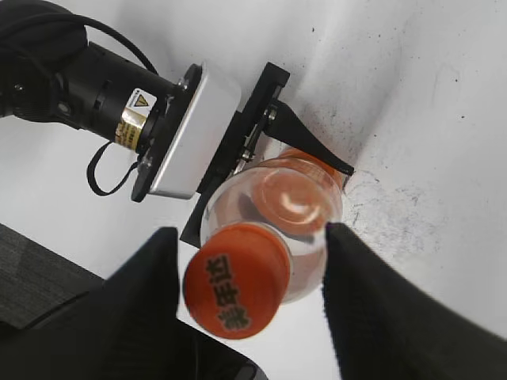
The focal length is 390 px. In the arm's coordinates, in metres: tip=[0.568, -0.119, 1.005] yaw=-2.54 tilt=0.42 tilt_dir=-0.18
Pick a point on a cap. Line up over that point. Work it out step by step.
Cap: at (236, 278)
Going straight down, the gripper lands at: (251, 257)
Offset right in the picture ≈ 0.003 m
Offset up in the picture ≈ 0.003 m
Picture right, in the arm's axes = (cos(yaw), sin(yaw)) = (cos(-2.54), sin(-2.54)) = (-0.824, -0.566)
Picture up, in the arm's axes = (-sin(yaw), cos(yaw)) = (0.566, -0.824)
Move = offset right * picture right + offset up * picture up = 0.003 * (-0.824, -0.566) + 0.003 * (0.566, -0.824) = (-0.001, -0.004) m
Target = tip + move = (0.568, -0.119) + (-0.001, -0.004) = (0.567, -0.123) m
Distance to move = sqrt((-0.001)^2 + (-0.004)^2) = 0.004 m
Already lined up (within 0.02 m)? 0.004 < 0.02, so yes
